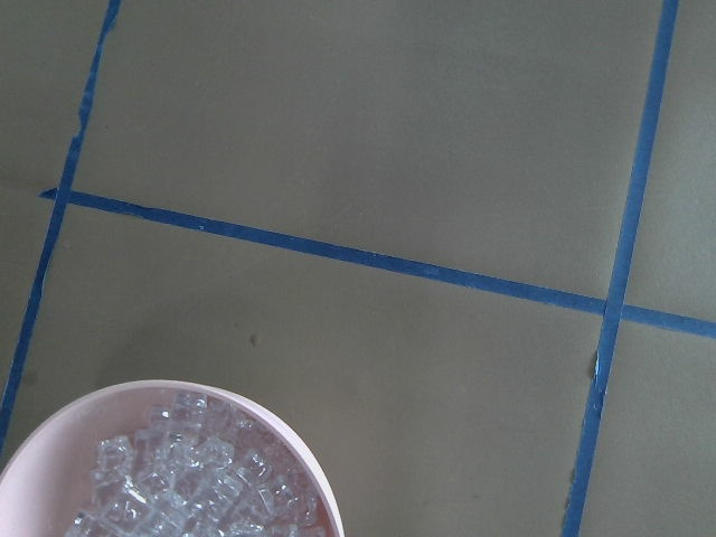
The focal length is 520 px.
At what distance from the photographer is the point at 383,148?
1.213ft

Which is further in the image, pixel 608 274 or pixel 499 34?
pixel 499 34

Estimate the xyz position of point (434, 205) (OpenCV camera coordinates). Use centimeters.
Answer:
(5.3, -4.3, 36.2)

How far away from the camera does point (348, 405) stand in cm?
35.7

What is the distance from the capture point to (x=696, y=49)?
0.35 m

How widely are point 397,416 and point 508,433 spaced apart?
7.4 centimetres

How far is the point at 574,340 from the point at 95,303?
13.44 inches

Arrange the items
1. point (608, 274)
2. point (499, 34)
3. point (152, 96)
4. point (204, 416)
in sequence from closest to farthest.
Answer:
point (204, 416) < point (608, 274) < point (499, 34) < point (152, 96)

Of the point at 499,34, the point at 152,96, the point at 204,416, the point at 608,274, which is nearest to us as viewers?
the point at 204,416

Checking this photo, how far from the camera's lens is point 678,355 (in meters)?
0.34

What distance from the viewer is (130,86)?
0.40 m

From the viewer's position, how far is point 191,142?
386mm

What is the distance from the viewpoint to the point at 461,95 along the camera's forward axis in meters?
0.37

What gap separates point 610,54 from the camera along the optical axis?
358mm

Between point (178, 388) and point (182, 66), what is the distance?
0.815ft

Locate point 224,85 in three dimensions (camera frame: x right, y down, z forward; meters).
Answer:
(-0.101, -0.136, 0.387)

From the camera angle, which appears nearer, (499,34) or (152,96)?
(499,34)

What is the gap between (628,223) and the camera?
34.7 cm

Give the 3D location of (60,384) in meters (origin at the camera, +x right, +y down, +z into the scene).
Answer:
(-0.220, 0.087, 0.380)

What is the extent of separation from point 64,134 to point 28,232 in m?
0.08

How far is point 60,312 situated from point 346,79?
0.27m

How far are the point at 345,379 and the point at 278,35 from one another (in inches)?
10.15

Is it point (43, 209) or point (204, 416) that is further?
point (43, 209)
